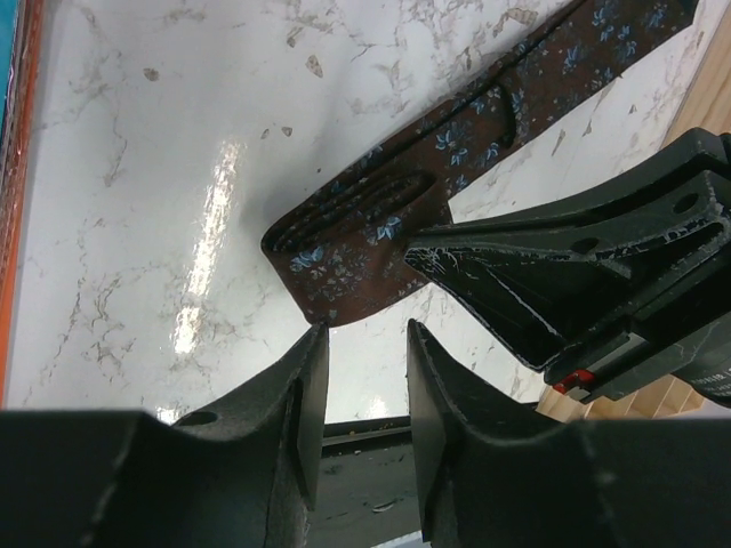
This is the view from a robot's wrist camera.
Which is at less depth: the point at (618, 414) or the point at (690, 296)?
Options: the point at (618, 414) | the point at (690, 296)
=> the point at (690, 296)
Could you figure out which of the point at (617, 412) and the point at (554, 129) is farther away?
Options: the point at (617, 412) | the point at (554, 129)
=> the point at (617, 412)
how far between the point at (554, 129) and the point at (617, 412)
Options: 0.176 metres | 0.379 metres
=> 0.379 metres
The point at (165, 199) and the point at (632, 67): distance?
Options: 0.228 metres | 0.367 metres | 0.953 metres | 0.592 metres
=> 0.367 metres
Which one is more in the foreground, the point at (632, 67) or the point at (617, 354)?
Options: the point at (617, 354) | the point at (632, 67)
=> the point at (617, 354)
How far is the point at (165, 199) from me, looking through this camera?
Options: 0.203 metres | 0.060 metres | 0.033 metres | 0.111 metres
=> 0.203 metres
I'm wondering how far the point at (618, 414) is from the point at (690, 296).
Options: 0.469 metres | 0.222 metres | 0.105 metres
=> 0.469 metres
